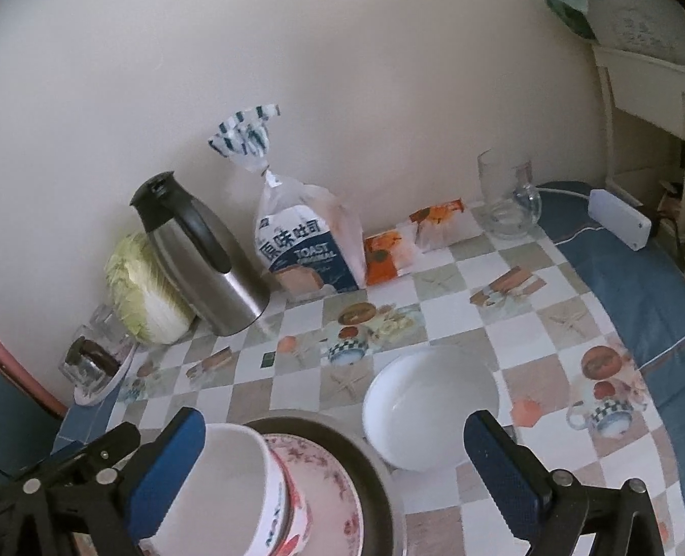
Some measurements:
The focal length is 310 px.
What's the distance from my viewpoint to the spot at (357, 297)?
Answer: 44.1 centimeters
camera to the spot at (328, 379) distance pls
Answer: 34.8 centimeters
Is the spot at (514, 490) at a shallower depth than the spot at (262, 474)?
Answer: Yes
